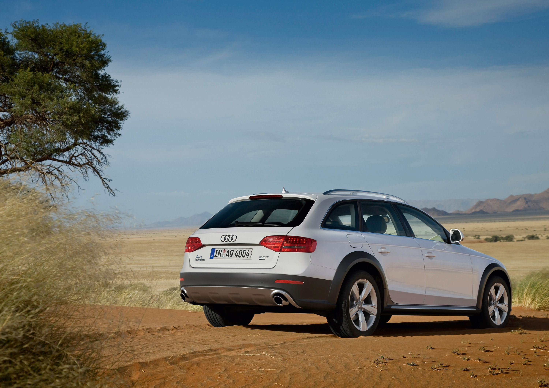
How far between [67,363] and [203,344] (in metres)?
2.84

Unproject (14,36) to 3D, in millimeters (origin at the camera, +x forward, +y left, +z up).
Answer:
(22234, 10357, 6286)

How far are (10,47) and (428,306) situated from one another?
20.9 meters

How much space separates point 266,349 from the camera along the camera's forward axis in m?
6.12

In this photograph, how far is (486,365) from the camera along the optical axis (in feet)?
18.6

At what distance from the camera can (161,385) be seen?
4738 mm

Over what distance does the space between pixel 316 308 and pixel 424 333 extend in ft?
7.99

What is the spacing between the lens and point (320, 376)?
5.09m

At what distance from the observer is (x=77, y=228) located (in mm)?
4363

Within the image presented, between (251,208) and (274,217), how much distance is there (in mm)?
497

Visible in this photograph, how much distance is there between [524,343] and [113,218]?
5.32 meters

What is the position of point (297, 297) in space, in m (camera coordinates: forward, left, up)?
(6.34, -0.26, -1.17)

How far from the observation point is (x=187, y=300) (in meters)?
7.36

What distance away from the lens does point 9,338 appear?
3410mm

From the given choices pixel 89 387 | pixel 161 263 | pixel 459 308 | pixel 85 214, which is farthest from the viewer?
pixel 161 263

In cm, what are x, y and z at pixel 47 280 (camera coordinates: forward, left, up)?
(382, 156, -59)

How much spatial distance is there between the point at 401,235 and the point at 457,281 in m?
1.31

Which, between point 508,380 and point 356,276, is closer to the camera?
point 508,380

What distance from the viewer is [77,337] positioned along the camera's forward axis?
3.97 meters

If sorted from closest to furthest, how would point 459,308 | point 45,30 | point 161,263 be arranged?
point 459,308
point 45,30
point 161,263

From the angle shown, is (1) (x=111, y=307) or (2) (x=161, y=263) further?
(2) (x=161, y=263)

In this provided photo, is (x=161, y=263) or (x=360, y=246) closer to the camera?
(x=360, y=246)

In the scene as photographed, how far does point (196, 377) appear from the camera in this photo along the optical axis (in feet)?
16.4
